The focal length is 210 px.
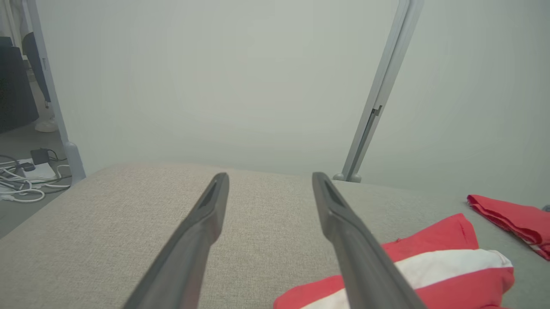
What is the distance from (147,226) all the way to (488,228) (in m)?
0.594

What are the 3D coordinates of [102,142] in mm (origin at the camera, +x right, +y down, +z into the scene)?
(-570, -28, 693)

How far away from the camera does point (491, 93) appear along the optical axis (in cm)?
68.5

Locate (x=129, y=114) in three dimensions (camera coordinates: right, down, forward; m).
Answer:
(-0.452, -0.112, 0.656)

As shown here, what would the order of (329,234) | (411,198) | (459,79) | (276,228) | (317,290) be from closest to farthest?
(329,234) < (317,290) < (276,228) < (411,198) < (459,79)

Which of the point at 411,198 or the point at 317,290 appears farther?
the point at 411,198

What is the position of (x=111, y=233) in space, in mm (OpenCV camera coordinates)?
(-206, 105, 264)

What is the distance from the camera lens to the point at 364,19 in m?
0.585

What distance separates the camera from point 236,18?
1.845 ft

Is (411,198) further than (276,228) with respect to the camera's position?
Yes

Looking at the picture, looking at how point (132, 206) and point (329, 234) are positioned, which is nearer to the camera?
point (329, 234)

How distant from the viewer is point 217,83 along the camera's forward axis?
0.633 meters

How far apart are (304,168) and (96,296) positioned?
2.133 ft

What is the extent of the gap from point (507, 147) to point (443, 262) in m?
0.919

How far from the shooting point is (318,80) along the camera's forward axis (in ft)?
2.135

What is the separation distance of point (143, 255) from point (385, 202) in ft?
1.352

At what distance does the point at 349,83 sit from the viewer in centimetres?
66.1

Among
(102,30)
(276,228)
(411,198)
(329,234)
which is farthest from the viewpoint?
(102,30)

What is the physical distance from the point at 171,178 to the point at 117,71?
1.407 feet

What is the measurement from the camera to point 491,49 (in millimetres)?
625

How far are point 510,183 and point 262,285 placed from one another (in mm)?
1181

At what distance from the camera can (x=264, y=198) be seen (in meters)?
0.373

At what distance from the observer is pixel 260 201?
363 millimetres
